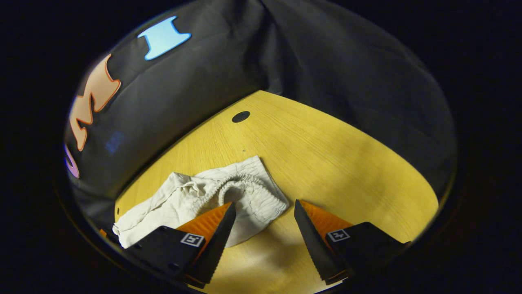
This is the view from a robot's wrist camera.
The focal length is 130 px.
Input: Next: the elastic waist at (244,188) or the spot at (215,135), which is closer to the camera? Answer in a sentence.
Output: Between the elastic waist at (244,188) and the spot at (215,135), the lens is nearest to the elastic waist at (244,188).
Input: The spot at (171,91) or the spot at (329,69): which one is farther away from the camera? Answer in a sentence.
Output: Of the spot at (171,91) and the spot at (329,69), the more remote from the camera is the spot at (329,69).
Input: Depth reading at the spot at (317,69)? Give it in centimetres. Answer in a sentence.
Output: Along the camera's viewing axis, the spot at (317,69) is 40.5 centimetres out.
